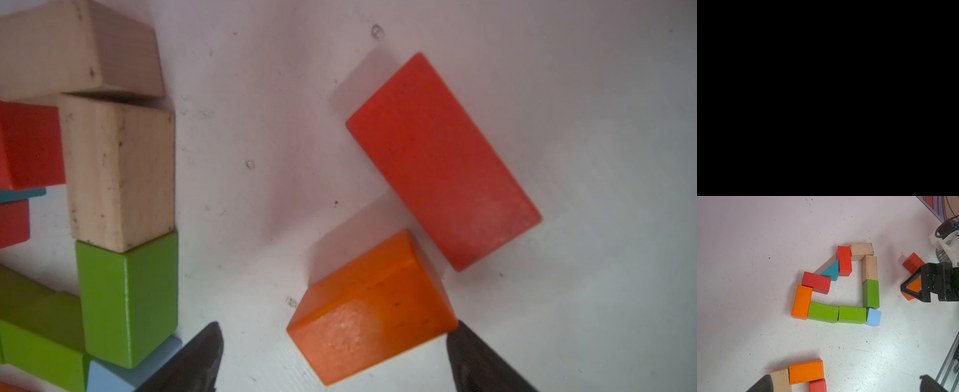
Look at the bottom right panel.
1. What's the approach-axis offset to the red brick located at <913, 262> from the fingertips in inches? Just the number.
12.8
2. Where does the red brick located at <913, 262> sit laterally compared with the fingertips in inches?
right 7.1
